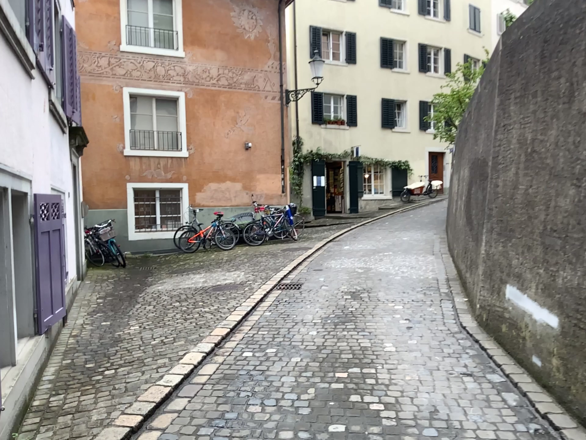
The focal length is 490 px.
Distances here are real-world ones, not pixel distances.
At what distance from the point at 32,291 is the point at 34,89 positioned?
1.57 meters

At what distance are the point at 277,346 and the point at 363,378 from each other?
991 mm

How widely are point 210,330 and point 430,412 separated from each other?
2390mm

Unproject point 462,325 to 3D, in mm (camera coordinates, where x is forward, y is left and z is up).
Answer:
(4707, -1687, -1018)

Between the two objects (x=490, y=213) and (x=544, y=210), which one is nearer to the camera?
(x=544, y=210)

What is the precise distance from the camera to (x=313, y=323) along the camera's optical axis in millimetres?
4938

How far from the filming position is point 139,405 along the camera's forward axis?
122 inches

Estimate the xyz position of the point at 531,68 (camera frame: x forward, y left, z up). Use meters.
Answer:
(4.07, -2.03, 1.27)

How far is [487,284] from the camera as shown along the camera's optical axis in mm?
4719

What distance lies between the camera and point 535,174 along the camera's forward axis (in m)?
3.80

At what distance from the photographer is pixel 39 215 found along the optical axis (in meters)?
3.76

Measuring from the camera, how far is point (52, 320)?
3.98 meters

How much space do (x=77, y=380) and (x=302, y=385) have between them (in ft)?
5.41

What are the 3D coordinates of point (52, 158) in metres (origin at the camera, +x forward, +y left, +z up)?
(4.47, 2.17, 0.57)

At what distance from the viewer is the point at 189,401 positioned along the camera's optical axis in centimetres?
318

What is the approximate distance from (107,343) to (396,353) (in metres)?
2.64

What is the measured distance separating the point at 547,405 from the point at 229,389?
2056 mm

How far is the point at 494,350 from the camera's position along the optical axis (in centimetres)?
401

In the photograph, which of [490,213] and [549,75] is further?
[490,213]

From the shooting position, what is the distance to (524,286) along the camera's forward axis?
3855 mm
